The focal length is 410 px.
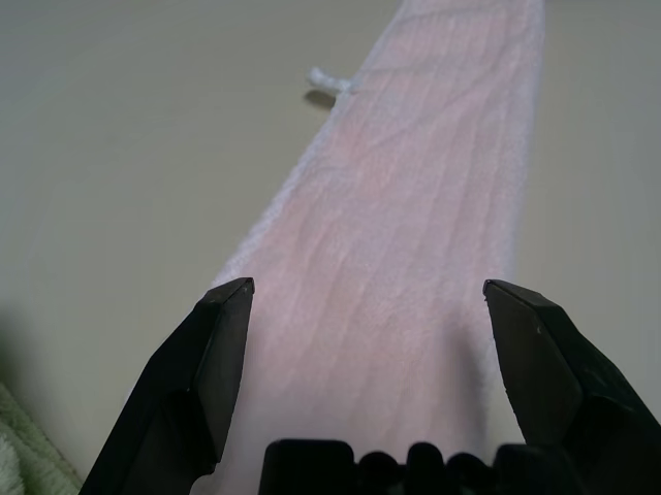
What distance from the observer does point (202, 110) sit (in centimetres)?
29.6

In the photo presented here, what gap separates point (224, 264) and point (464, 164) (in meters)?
0.137

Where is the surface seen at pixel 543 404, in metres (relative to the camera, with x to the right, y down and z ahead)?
(0.044, 0.031, 0.084)

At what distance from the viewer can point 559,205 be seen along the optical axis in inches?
7.79

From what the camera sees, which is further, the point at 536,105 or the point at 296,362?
the point at 536,105

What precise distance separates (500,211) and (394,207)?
0.052 meters

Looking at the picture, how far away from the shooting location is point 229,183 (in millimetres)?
241

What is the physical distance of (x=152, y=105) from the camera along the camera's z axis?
0.308 m

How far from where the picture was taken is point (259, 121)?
278 millimetres

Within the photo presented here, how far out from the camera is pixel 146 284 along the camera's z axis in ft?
0.661

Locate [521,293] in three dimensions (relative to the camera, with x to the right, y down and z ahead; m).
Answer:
(0.050, 0.010, 0.106)

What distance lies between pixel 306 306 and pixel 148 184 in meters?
0.143

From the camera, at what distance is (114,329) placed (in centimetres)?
18.7

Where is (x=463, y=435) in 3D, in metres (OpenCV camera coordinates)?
(0.046, 0.063, 0.140)

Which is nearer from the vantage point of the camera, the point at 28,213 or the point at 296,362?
the point at 296,362

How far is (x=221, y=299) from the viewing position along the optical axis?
0.325ft

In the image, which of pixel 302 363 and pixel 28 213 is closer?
pixel 302 363

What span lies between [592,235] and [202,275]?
184 millimetres

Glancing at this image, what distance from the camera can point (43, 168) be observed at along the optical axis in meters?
0.278

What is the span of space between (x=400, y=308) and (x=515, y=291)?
0.070 m

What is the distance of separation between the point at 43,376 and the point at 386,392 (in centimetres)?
14.9
